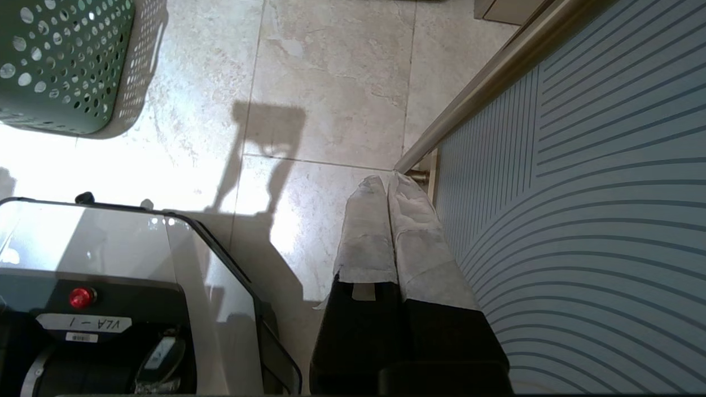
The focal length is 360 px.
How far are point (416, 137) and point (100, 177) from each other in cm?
65.3

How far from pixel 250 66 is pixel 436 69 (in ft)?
1.322

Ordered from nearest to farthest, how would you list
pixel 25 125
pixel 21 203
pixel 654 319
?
pixel 654 319 → pixel 21 203 → pixel 25 125

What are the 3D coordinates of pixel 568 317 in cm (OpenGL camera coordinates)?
(16.4, -9.1, -27.3)

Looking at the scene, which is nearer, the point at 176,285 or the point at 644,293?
the point at 644,293

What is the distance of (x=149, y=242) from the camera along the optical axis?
1.606 ft

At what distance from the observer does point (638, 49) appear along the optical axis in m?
0.235

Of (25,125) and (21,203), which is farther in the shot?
(25,125)

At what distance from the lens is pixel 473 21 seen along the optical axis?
0.817m

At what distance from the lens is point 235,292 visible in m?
0.499

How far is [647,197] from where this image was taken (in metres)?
0.215

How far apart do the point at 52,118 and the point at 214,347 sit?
1.551 ft

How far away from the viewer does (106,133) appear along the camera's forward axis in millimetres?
742

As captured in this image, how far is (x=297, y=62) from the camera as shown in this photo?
78.4cm

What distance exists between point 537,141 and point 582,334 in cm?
17.5

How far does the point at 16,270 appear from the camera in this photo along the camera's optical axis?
1.573 ft

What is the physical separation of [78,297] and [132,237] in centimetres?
10.1

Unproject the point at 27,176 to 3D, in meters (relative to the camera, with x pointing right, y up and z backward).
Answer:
(-0.646, 0.043, -0.719)

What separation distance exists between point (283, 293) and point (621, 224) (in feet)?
2.033

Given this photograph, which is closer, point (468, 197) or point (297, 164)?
point (468, 197)

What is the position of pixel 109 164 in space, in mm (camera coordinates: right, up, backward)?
(-493, 69, -735)

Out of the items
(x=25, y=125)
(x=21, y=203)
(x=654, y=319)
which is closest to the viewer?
(x=654, y=319)

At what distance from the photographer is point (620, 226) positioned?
23.2 centimetres
